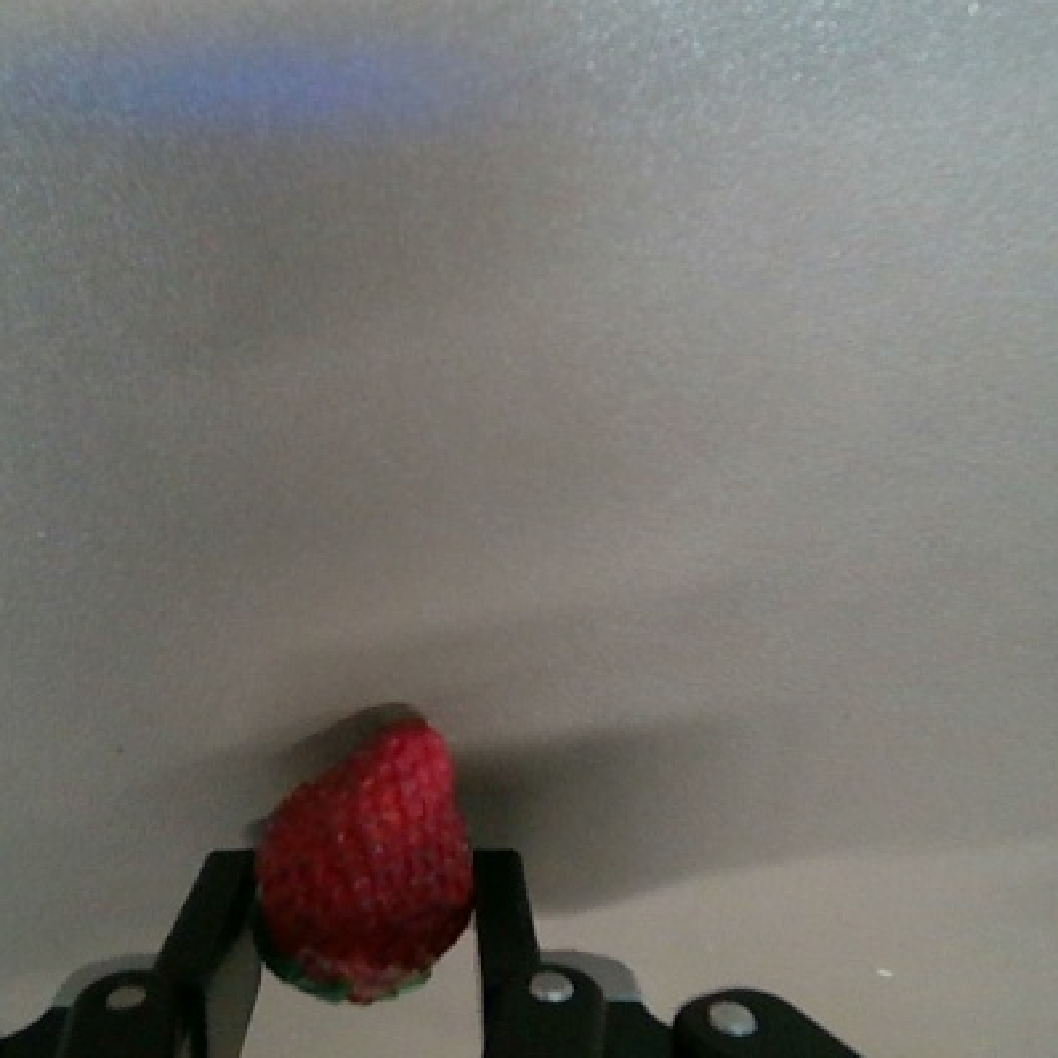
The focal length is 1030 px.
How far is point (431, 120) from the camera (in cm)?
11.1
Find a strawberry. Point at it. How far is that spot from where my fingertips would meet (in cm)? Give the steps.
Where the fingertips would meet: pixel (361, 905), depth ≈ 16.4 cm
Strawberry: pixel (362, 854), depth ≈ 13.7 cm
Forward = object depth − fingertip depth = 13.7 − 16.4 = -2.7 cm
Right of the fingertips ≈ 0.2 cm
Down from the fingertips ≈ -1.7 cm
Straight-line distance = √(forward² + right² + down²) = √((-2.7)² + 0.2² + (-1.7)²) = 3.2 cm
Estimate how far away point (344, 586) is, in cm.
13.8
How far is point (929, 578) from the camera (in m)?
0.138
